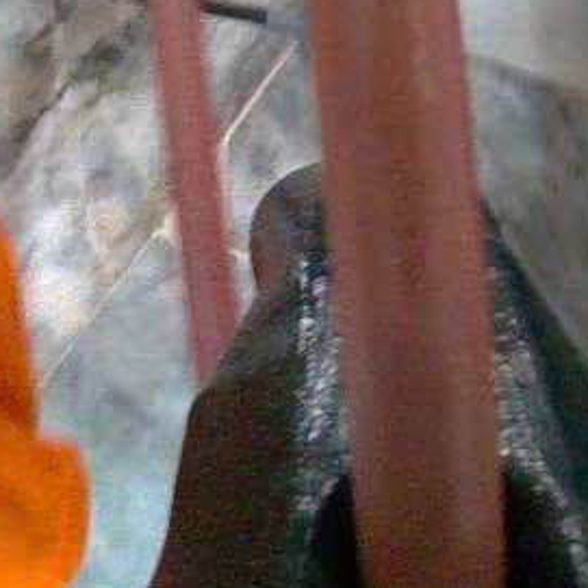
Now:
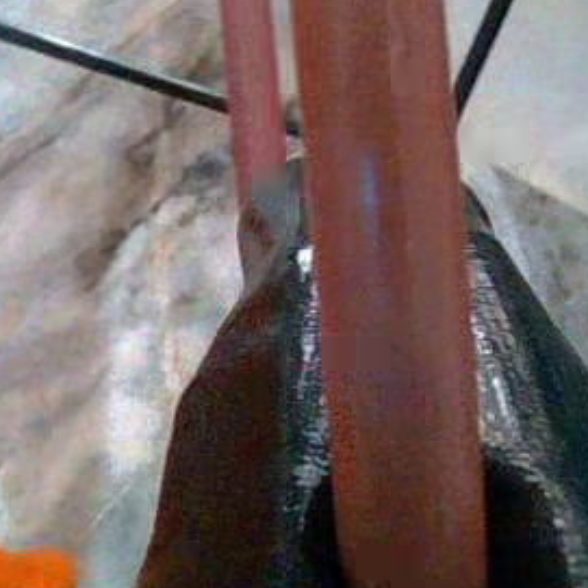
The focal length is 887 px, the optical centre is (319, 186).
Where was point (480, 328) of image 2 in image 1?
on the gripper
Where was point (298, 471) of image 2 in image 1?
on the gripper
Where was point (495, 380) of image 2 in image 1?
on the gripper
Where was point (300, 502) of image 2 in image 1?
on the gripper
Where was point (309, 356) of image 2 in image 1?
on the gripper
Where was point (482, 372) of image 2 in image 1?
on the gripper
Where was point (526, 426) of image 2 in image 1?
on the gripper
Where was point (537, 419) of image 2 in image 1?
on the gripper
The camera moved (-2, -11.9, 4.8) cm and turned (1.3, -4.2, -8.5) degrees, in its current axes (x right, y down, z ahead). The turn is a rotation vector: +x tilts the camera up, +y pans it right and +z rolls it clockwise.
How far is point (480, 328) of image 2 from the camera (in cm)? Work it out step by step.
In image 1: it moves with the camera, so can't triangulate
Depth ≈ 6.7 cm
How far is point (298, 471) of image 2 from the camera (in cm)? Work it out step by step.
In image 1: it moves with the camera, so can't triangulate
Depth ≈ 5.9 cm
